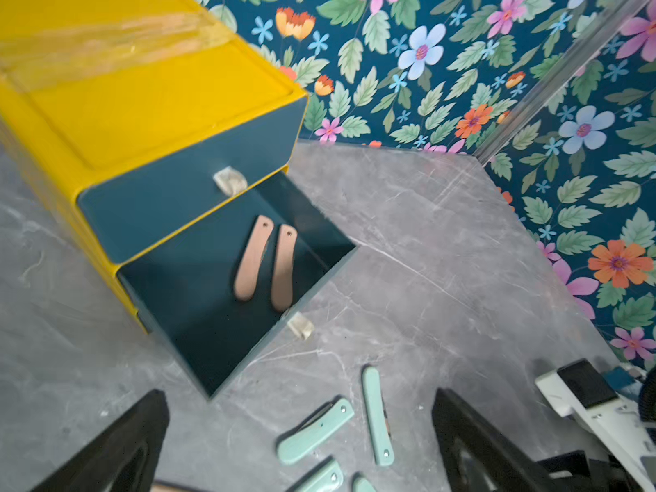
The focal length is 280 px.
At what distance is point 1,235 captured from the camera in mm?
290

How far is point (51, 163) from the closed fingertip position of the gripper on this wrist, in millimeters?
163

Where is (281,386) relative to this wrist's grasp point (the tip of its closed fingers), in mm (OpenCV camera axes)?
(-49, 104, 224)

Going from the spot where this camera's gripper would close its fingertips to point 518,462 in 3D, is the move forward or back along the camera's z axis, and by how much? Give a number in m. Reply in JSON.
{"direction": "back", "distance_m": 0.028}

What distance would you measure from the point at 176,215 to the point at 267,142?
9.1cm

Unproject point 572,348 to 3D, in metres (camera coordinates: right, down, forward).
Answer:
(0.439, 0.174, 0.533)

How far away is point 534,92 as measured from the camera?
694mm

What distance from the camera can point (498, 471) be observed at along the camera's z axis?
68mm

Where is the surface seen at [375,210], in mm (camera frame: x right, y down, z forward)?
(88, -63, 539)

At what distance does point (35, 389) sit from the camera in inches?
9.35

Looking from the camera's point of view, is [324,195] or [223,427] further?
[324,195]

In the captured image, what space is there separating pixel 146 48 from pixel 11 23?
0.253ft

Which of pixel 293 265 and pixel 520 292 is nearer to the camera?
pixel 293 265

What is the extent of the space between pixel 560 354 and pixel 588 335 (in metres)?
0.111

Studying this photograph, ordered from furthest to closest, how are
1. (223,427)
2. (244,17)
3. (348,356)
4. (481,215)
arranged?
1. (481,215)
2. (244,17)
3. (348,356)
4. (223,427)

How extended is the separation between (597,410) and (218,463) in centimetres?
34.0

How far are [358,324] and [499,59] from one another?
1.944 feet

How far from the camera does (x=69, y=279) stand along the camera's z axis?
0.293m

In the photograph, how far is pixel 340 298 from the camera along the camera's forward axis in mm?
410

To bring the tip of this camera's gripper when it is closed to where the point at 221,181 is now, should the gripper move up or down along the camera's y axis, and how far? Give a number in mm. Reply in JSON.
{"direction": "up", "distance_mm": 96}

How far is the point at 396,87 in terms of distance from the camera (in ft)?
1.888

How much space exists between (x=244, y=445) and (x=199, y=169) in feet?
0.858

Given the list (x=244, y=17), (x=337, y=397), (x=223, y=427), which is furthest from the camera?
(x=244, y=17)

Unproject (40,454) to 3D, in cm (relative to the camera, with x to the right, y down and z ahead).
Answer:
(-25.3, 17.2, 21.9)

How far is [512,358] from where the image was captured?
46.7 cm

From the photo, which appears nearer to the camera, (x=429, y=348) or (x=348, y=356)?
(x=348, y=356)

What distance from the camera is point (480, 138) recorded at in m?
0.778
